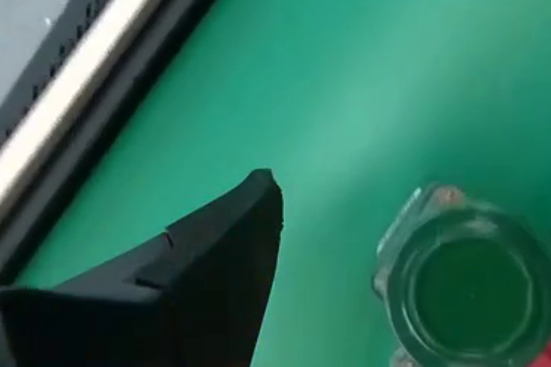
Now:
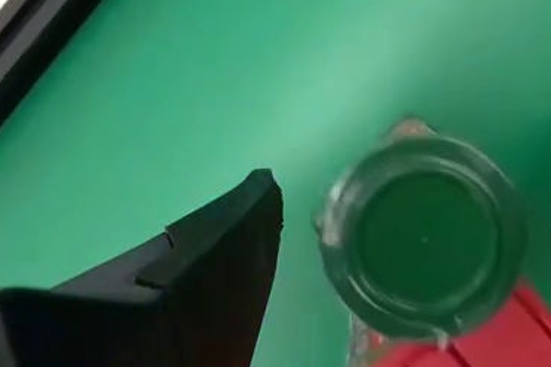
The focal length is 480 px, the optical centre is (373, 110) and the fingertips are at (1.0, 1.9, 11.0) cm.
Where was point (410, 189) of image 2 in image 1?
[456, 253]
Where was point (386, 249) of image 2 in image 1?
[440, 304]
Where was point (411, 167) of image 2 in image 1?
[457, 235]
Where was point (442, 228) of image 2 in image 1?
[485, 285]
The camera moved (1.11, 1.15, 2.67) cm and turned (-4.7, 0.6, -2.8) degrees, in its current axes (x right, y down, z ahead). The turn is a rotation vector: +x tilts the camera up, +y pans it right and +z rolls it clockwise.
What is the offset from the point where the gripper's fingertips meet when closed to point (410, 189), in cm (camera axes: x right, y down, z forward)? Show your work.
Match in image 1: (456, 253)
Lens distortion: small
Without the rotation = (456, 253) rotated by (4.7, -0.6, 2.8) degrees = (443, 215)
Disparity in x = 443 - 410 = 33 px
Pixels from centre = 443 - 373 = 70 px
Depth = (focal length · move right - pixels from centre · move ahead) / disparity = (480 · 1.11 - 70 · 2.67) / 33 = (532.8 - 186.9) / 33 = 345.9 / 33 = 10.5 cm
Right of the camera = (x - centre x) · depth / focal length = (410 - 373) · 10.5 / 480 = 0.8 cm
Down from the camera = (y - centre y) · depth / focal length = (189 - 110) · 10.5 / 480 = 1.7 cm
From the fingertips = (right, down, depth) - fingertips = (0.8, 1.7, 10.5) - (1.0, 1.9, 11.0) = (-0.2, -0.2, -0.5) cm
Between the fingers? yes
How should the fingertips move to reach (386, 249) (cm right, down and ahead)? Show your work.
Match in image 1: (440, 304)
Lens distortion: small
Without the rotation = (440, 304) rotated by (4.7, -0.6, 2.8) degrees = (425, 262)
Disparity in x = 425 - 386 = 39 px
Pixels from centre = 425 - 373 = 52 px
Depth = (focal length · move right - pixels from centre · move ahead) / disparity = (480 · 1.11 - 52 · 2.67) / 39 = (532.8 - 138.84) / 39 = 393.96 / 39 = 10.1 cm
Right of the camera = (x - centre x) · depth / focal length = (386 - 373) · 10.1 / 480 = 0.3 cm
Down from the camera = (y - centre y) · depth / focal length = (249 - 110) · 10.1 / 480 = 2.9 cm
From the fingertips = (right, down, depth) - fingertips = (0.3, 2.9, 10.1) - (1.0, 1.9, 11.0) = (-0.7, 1.0, -0.9) cm
Between the fingers? yes
